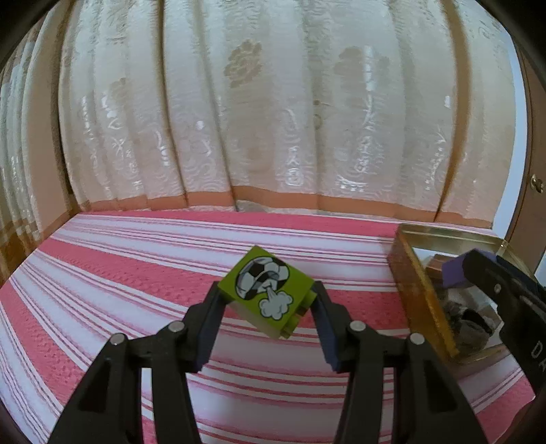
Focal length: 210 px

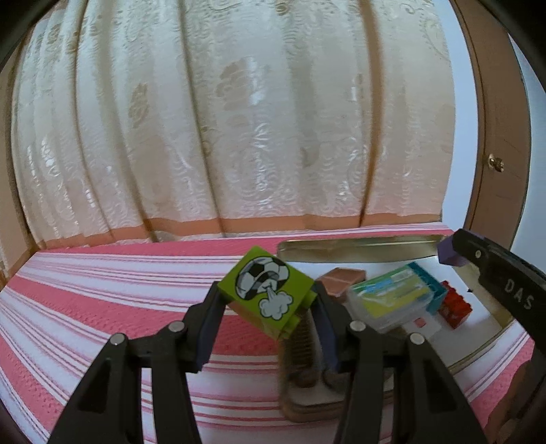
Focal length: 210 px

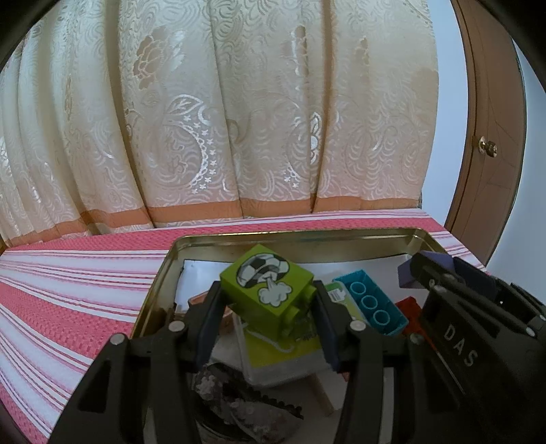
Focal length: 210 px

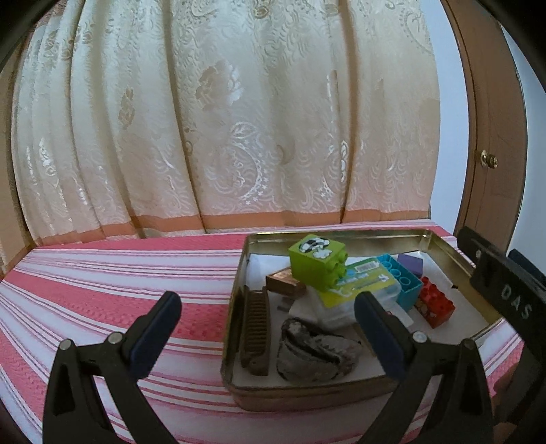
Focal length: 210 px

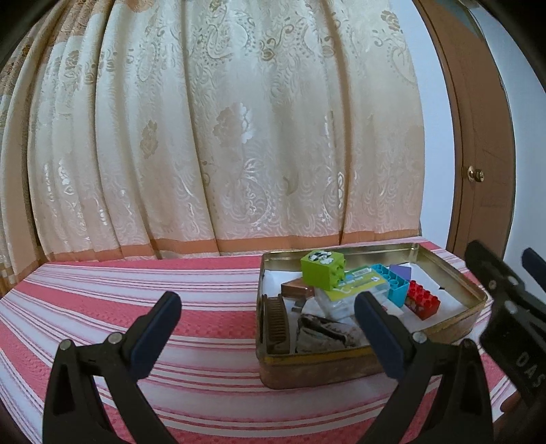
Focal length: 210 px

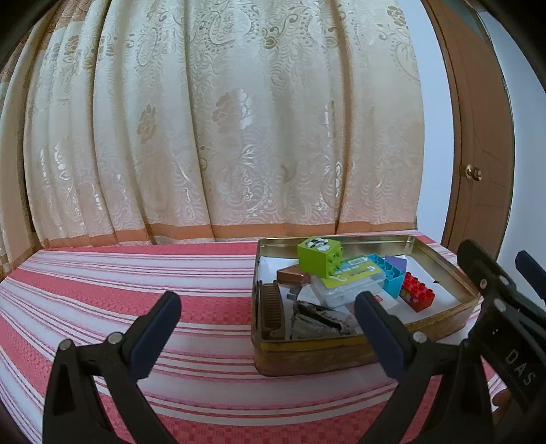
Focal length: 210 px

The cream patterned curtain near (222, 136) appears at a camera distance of 36 cm.
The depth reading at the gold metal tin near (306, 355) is 15 cm.
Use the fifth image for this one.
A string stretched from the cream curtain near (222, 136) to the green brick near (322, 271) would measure 31 cm.
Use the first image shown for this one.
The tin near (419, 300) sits 15 cm from the camera.
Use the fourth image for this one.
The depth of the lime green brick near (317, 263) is 16 cm.
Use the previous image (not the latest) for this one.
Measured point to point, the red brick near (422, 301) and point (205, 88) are 52 cm apart.
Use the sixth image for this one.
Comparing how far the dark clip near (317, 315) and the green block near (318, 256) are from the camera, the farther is the green block.
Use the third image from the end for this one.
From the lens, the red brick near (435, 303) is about 16 cm away.
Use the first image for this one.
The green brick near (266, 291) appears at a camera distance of 10 cm.
